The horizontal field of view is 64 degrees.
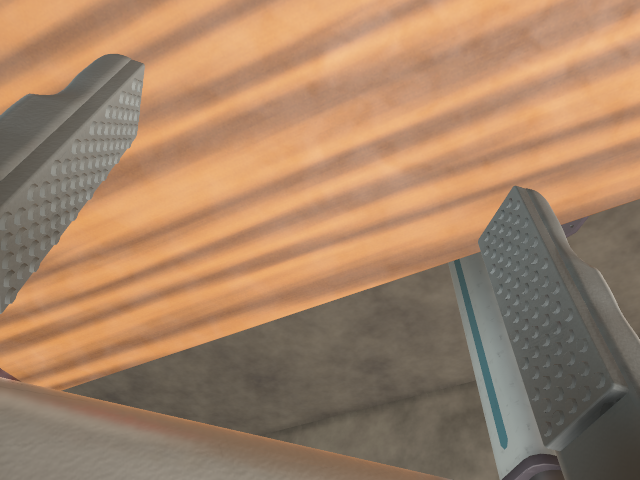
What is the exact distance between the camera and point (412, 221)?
0.538 metres

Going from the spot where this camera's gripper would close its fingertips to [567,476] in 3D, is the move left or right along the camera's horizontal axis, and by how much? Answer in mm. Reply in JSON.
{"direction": "right", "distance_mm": 46}

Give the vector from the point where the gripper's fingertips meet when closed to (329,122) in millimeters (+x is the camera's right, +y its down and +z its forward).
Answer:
(7, -87, 330)

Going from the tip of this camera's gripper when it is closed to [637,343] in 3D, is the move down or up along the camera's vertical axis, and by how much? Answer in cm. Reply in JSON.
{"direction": "down", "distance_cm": 4.3}

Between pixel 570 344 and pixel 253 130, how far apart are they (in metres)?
0.415

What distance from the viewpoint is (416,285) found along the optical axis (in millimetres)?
1727

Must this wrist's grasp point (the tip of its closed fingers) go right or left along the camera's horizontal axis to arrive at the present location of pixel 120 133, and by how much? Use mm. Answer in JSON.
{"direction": "left", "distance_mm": 50}

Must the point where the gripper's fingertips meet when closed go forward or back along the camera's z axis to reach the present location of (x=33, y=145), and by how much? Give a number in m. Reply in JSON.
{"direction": "back", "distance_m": 0.055}

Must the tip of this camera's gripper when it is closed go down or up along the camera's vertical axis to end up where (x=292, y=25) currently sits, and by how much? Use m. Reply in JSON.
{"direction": "up", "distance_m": 0.156}

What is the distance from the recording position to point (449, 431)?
75.03 inches

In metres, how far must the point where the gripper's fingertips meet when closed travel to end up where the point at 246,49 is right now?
0.332

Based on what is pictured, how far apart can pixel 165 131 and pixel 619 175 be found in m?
0.439

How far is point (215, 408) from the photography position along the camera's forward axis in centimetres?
221.0

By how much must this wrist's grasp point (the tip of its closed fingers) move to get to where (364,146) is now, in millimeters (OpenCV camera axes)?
(40, -67, 344)

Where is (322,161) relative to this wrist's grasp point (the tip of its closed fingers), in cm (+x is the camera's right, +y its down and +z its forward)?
(0.0, -5.5, 35.5)

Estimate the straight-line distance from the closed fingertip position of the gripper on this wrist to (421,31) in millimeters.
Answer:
326

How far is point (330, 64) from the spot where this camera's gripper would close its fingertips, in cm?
32.5

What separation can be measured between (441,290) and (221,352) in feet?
2.866

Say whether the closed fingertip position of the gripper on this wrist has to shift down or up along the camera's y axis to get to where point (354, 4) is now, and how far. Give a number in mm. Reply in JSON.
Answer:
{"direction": "up", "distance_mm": 168}

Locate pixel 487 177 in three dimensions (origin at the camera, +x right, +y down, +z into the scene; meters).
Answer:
(0.164, -0.061, 0.502)
